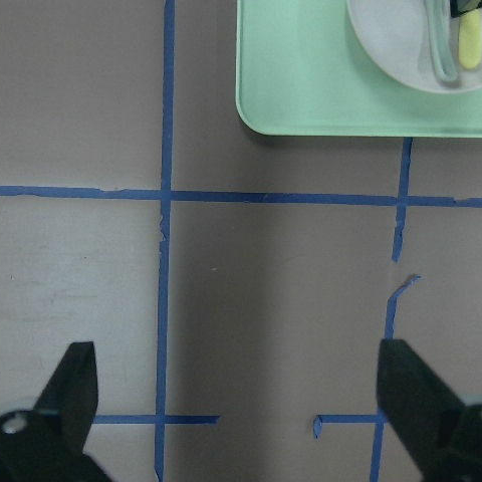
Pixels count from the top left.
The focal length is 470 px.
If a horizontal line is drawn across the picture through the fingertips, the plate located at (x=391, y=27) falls above it.
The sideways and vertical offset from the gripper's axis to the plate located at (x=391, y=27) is 15.7 centimeters right and 17.4 centimeters up.
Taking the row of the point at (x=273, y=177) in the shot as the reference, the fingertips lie below it.
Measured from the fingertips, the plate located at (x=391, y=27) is 39.8 centimeters away.
